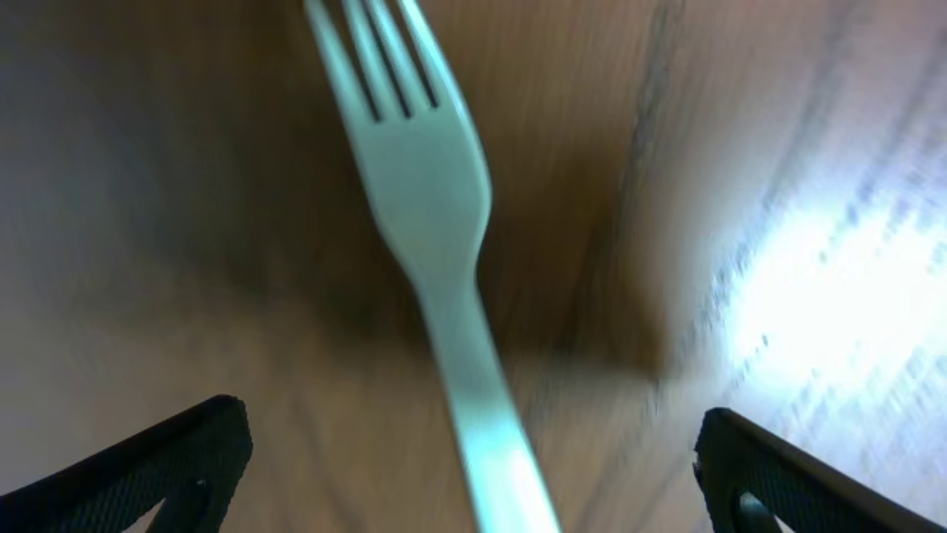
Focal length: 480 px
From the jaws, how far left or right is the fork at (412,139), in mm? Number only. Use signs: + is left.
11
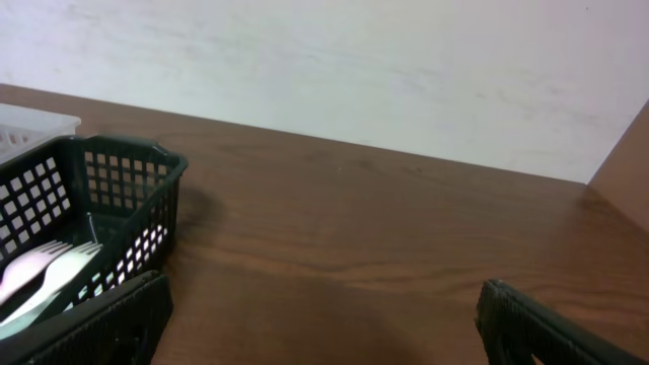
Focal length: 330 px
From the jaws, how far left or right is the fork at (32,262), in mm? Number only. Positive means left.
240
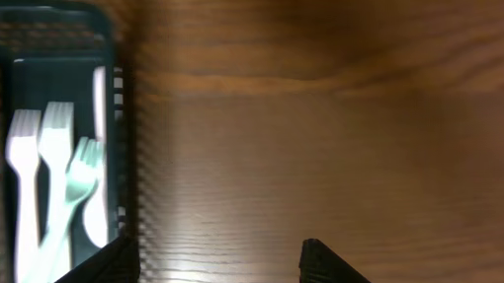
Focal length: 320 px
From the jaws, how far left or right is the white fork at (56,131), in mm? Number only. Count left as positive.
136
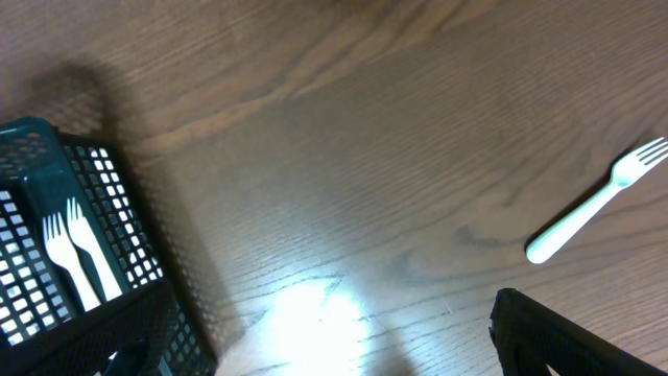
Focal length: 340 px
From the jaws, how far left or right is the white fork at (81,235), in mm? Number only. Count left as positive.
246
